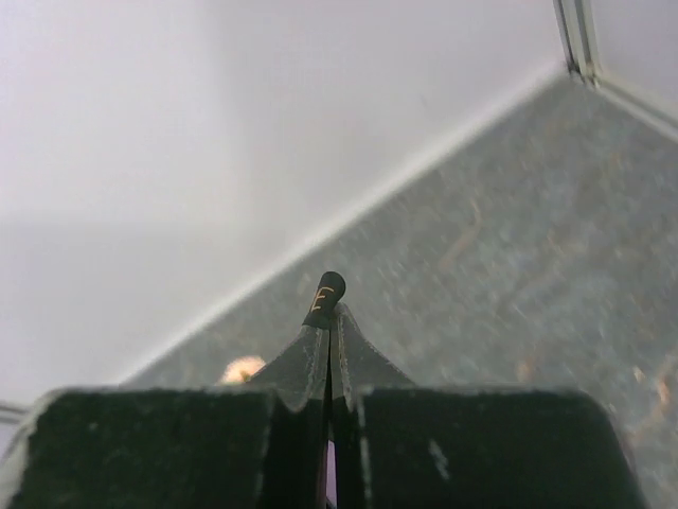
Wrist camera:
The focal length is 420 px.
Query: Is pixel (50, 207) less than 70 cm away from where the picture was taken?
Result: Yep
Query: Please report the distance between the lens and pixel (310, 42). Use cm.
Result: 50.7
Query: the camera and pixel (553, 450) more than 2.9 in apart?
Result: Nope
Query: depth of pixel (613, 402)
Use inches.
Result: 14.4
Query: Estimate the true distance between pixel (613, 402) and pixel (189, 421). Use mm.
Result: 440
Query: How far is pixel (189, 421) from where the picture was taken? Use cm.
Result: 3.2
